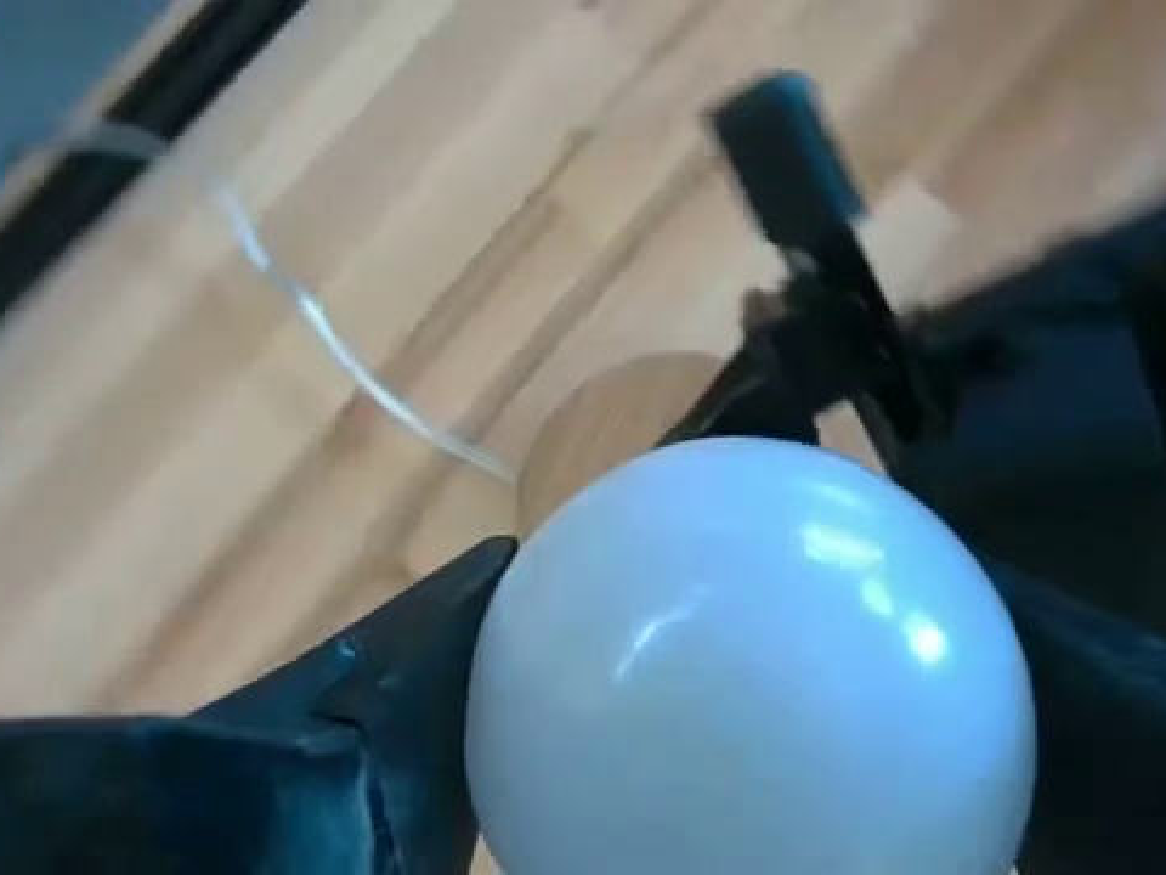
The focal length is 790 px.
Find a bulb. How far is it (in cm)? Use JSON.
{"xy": [754, 689], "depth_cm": 7.3}
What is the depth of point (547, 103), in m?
0.377
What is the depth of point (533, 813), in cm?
7.6
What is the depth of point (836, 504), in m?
0.081
